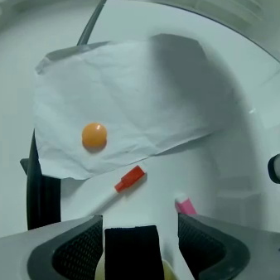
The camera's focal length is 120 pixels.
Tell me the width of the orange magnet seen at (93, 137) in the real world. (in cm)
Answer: 2.9 cm
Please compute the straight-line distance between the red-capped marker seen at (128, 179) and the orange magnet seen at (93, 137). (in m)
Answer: 0.063 m
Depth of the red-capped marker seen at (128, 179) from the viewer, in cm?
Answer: 13.0 cm
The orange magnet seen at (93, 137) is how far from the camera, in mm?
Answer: 138 mm
